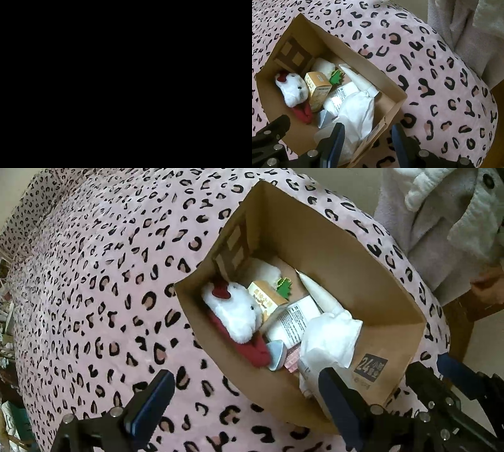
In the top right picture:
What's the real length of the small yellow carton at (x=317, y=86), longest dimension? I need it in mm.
79 mm

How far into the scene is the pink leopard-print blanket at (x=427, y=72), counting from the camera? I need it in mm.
331 mm

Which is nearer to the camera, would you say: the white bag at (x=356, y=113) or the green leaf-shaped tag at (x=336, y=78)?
the white bag

